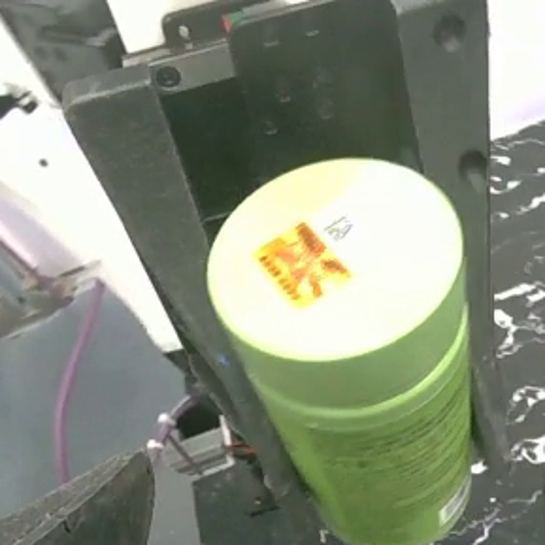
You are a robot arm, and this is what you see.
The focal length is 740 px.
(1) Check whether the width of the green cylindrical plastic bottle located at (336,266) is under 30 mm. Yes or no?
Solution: No
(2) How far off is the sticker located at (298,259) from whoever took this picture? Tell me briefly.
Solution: The depth of the sticker located at (298,259) is 143 mm.
